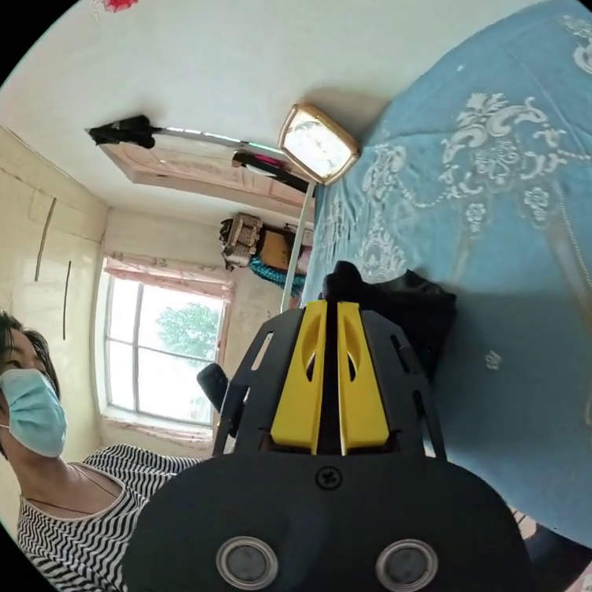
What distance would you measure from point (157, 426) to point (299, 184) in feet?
15.01

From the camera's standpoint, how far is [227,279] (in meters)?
3.36

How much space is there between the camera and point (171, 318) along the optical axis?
11.326ft

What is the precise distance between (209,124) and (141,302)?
129.91 inches

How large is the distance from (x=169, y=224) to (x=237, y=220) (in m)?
1.46

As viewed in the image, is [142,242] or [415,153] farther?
[142,242]

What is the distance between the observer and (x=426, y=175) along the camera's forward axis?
1.413 feet

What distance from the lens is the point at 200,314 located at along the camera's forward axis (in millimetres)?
3531

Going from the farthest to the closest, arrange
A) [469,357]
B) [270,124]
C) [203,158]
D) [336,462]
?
[203,158] > [270,124] > [469,357] > [336,462]

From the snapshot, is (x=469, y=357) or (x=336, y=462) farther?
(x=469, y=357)

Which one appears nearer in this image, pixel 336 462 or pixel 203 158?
pixel 336 462

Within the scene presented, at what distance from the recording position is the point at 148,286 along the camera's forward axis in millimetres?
3334

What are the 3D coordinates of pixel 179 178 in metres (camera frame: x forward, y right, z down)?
(2.081, -1.299, -1.262)

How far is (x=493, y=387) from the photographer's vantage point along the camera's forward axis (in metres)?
0.21

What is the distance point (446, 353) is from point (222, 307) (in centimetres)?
352.6

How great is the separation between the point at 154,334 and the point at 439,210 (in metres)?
4.18

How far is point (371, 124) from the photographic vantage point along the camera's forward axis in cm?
77.8

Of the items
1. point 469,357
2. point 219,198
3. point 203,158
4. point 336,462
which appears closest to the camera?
point 336,462

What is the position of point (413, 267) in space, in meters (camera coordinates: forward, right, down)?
(0.439, 0.255, -0.066)

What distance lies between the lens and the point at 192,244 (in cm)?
323.4

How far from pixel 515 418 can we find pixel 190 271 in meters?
3.62

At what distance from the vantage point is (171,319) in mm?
3455

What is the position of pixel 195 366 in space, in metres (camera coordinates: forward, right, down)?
(3.604, -1.804, 1.188)
